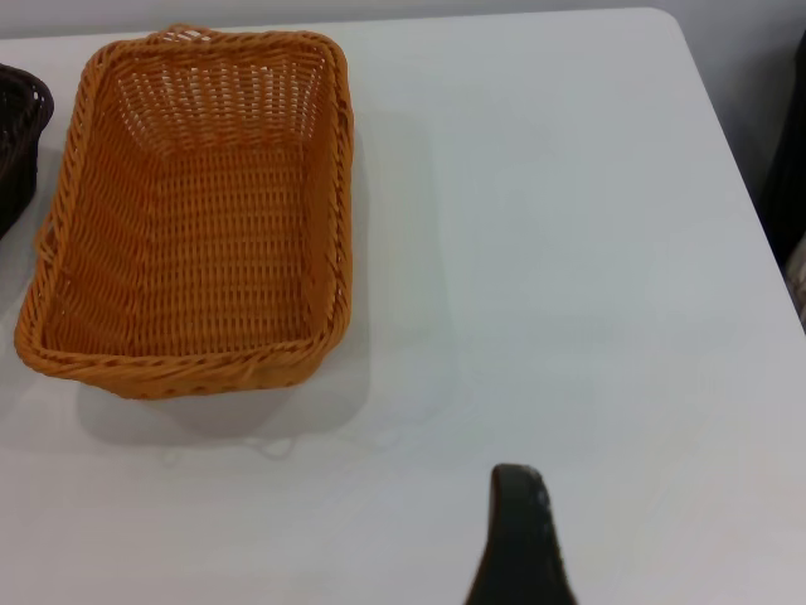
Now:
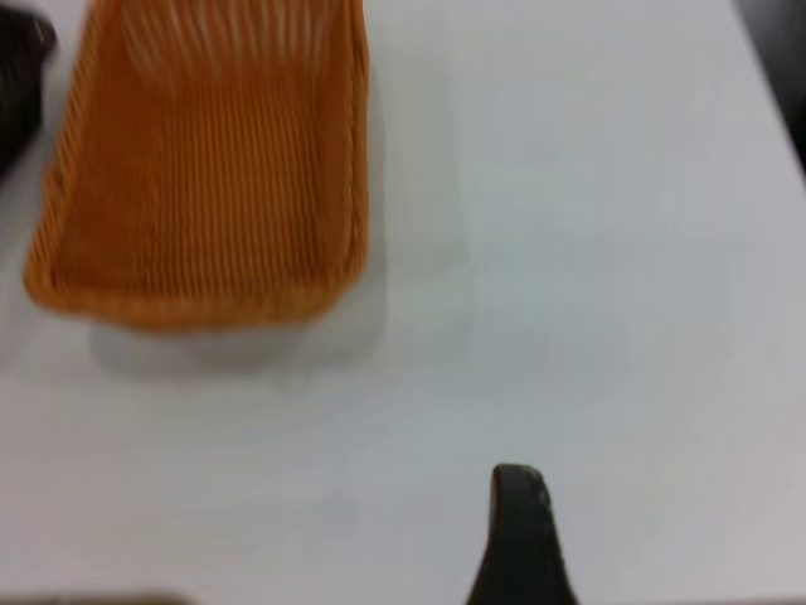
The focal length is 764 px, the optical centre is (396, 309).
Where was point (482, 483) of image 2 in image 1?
[466, 548]
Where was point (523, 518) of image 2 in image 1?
on the gripper
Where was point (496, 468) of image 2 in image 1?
on the gripper
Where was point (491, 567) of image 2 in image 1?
on the gripper
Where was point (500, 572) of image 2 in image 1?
on the gripper
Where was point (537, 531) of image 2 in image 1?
on the gripper
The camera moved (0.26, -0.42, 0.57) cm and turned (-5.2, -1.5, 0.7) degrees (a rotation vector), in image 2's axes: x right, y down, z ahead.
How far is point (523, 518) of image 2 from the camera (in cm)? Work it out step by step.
Same point in image 1: it moves with the camera, so can't triangulate
Estimated depth: about 10.4 cm
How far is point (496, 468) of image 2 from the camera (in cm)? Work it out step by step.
Same point in image 1: it moves with the camera, so can't triangulate
Estimated depth: about 41.1 cm
